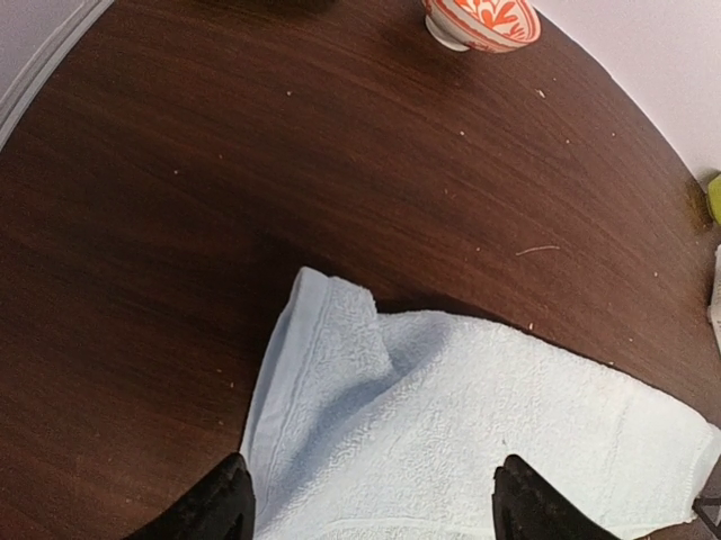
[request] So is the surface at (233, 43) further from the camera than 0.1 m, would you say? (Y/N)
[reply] Y
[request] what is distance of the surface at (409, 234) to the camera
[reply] The surface at (409, 234) is at a depth of 0.231 m.
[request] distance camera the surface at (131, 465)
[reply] The camera sees the surface at (131, 465) at a depth of 0.147 m.
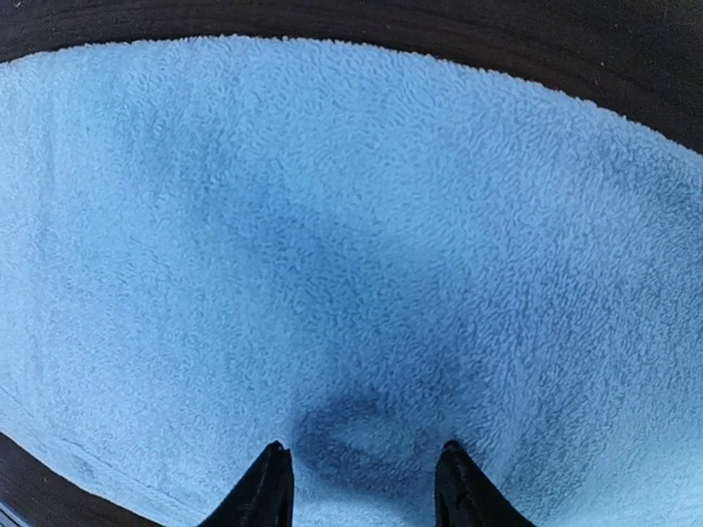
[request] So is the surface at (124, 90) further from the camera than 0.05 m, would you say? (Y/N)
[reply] Y
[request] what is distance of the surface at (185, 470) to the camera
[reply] The surface at (185, 470) is at a depth of 0.105 m.
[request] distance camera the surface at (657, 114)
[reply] The camera sees the surface at (657, 114) at a depth of 0.079 m.
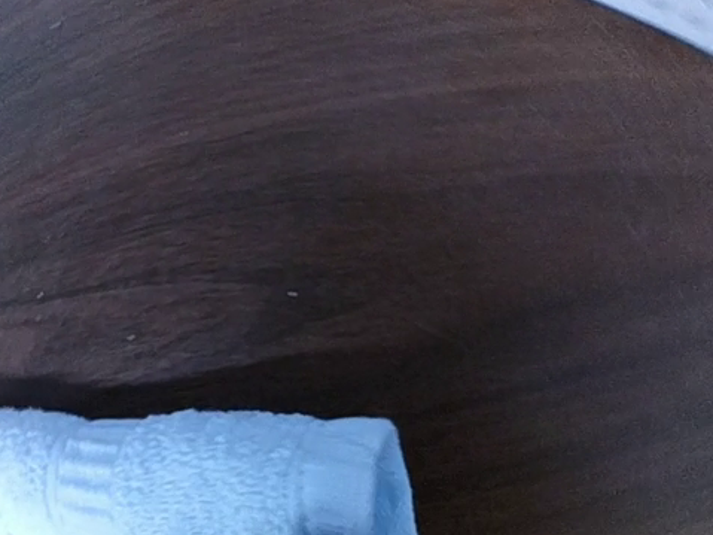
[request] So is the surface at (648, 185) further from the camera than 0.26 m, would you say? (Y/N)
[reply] N
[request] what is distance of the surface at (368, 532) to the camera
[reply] The surface at (368, 532) is at a depth of 0.086 m.
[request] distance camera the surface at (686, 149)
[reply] The camera sees the surface at (686, 149) at a depth of 0.115 m.
